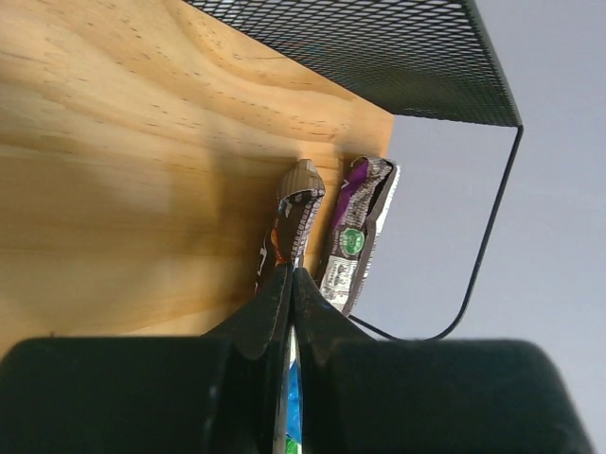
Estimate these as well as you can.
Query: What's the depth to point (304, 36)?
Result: 13.7 centimeters
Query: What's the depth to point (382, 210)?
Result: 23.6 centimeters
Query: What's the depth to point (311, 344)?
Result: 7.4 centimeters
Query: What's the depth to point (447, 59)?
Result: 13.6 centimeters
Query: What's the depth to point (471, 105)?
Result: 19.4 centimeters
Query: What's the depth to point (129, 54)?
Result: 10.9 centimeters
